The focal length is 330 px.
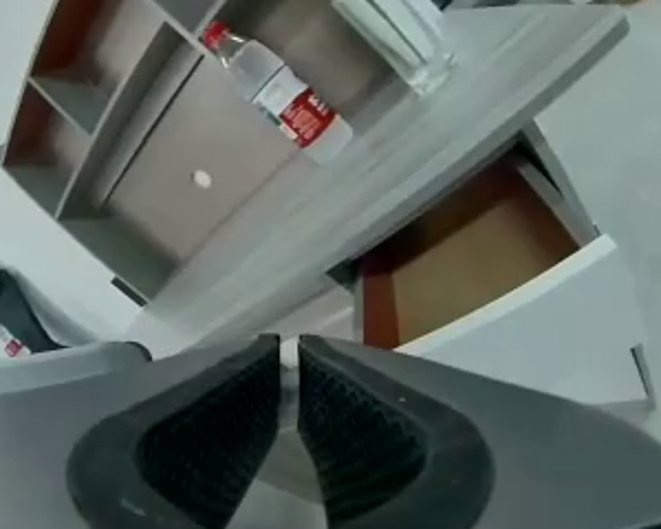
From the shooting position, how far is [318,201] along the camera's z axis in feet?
1.103

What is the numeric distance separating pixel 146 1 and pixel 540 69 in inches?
21.25

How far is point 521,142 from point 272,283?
23.9cm

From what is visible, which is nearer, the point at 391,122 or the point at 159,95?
the point at 391,122

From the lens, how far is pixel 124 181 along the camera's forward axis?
732mm

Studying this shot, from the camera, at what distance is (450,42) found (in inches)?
12.96

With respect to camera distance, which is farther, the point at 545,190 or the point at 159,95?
the point at 159,95

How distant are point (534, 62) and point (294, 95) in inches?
9.91

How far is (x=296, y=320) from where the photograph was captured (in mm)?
355

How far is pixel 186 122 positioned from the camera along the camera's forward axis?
619 millimetres

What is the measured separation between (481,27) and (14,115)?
0.903 meters

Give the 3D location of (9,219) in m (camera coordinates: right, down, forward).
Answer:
(-1.175, -0.092, 0.904)

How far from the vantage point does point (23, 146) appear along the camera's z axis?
1.971 ft

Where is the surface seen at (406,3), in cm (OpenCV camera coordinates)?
(7.9, -23.2, 24.3)

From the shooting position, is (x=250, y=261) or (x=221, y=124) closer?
(x=250, y=261)

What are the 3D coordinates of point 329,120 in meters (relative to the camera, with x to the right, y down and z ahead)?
(0.002, -0.167, 0.365)

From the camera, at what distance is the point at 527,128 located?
0.695 feet

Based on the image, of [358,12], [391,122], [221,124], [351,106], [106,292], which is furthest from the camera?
[106,292]

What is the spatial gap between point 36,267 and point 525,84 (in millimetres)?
1567

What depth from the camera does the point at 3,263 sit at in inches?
43.08

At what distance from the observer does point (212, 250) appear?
615 mm

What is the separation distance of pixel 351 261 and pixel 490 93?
20.3 centimetres

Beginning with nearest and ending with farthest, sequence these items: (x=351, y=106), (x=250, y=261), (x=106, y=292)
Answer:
(x=250, y=261), (x=351, y=106), (x=106, y=292)
